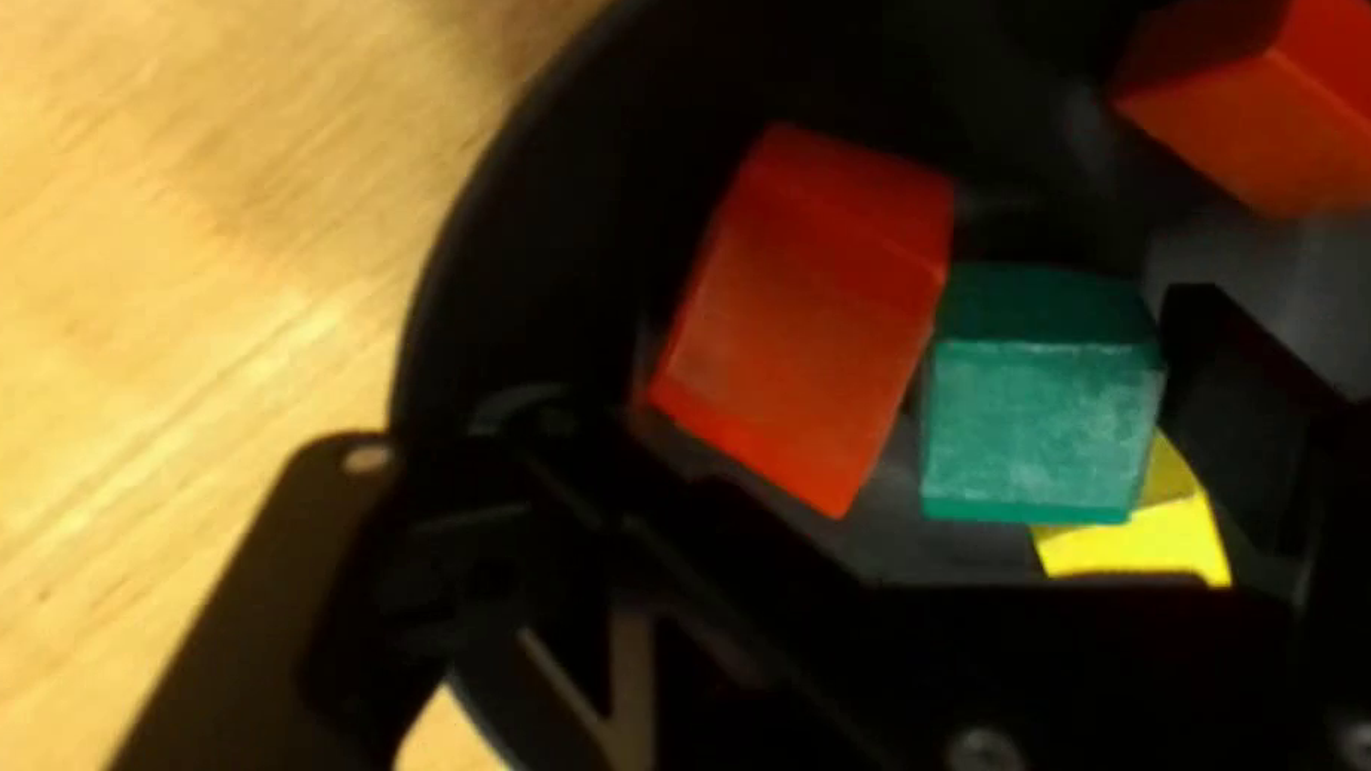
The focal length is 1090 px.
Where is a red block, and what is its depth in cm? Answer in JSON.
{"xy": [807, 317], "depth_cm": 14.4}
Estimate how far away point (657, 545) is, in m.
0.090
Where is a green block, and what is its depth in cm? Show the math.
Pixel: (1043, 431)
Edges: (1033, 525), (1046, 265)
Size in the image = sqrt((1046 - 1033)**2 + (525 - 265)**2) = 260 px
Physical size ~ 4.0 cm
Depth = focal length * physical size / size in the image = 1090 * 4.0 / 260 = 16.8 cm
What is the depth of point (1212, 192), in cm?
17.2
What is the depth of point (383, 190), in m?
0.169
